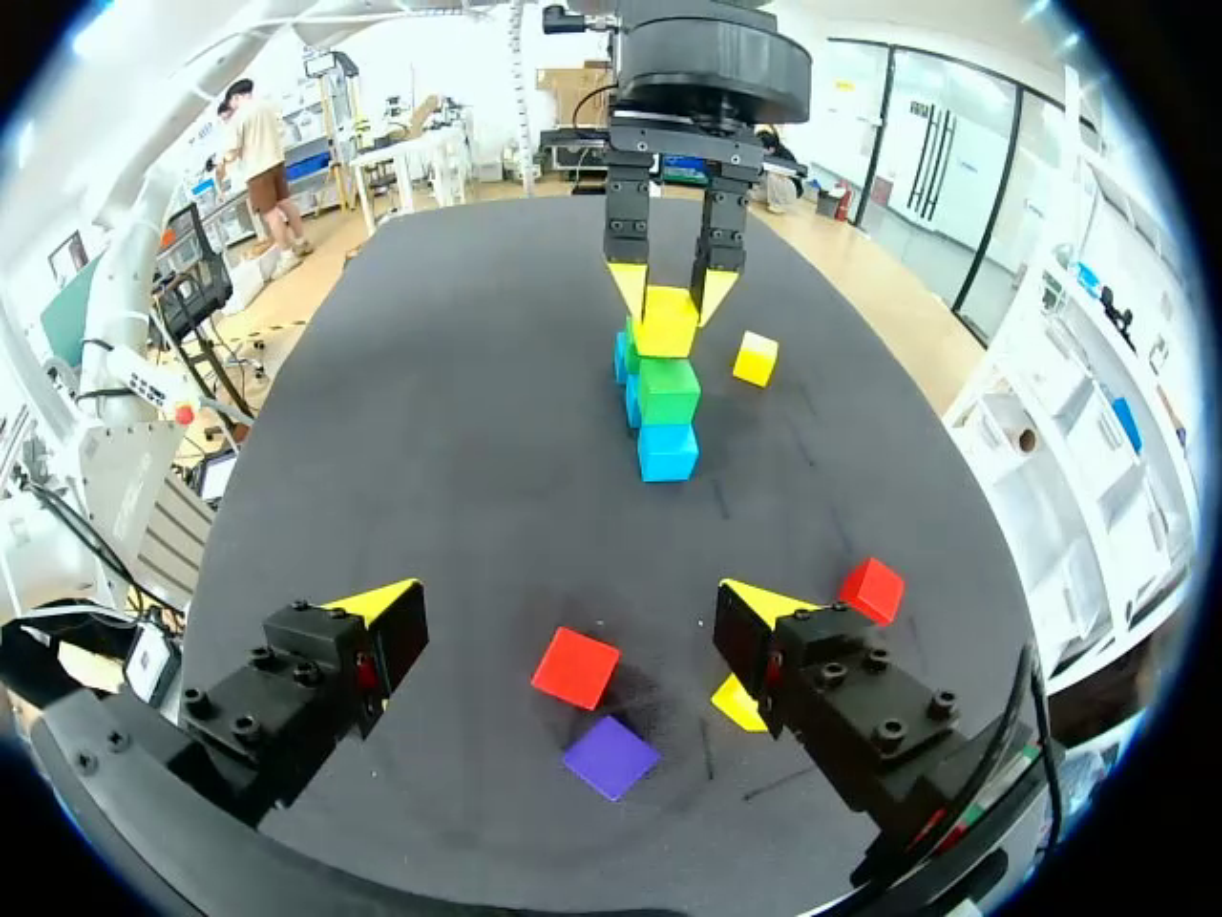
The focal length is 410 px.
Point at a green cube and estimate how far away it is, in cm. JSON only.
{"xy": [669, 381], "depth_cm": 22.8}
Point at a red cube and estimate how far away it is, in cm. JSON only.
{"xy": [575, 669], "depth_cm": 15.7}
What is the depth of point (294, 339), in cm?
167.7
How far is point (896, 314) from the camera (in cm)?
195.2
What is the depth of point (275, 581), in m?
0.197
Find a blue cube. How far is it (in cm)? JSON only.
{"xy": [669, 449], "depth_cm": 23.5}
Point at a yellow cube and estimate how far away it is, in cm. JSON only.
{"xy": [757, 354], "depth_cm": 29.9}
